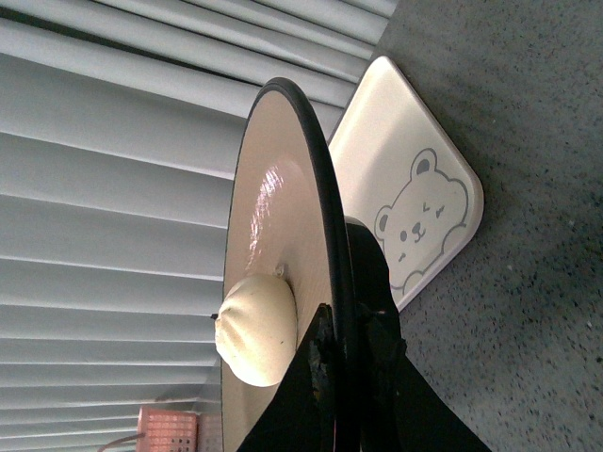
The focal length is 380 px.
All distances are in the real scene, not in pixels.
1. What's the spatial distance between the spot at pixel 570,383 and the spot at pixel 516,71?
Approximately 18.6 centimetres.
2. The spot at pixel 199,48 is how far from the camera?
Approximately 42.1 centimetres.
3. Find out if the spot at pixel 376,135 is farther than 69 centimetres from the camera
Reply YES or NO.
NO.
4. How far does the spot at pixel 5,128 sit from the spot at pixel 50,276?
Approximately 35.0 centimetres.
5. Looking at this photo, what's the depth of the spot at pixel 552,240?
Approximately 19.7 centimetres.
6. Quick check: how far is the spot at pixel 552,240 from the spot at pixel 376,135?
Approximately 22.8 centimetres.
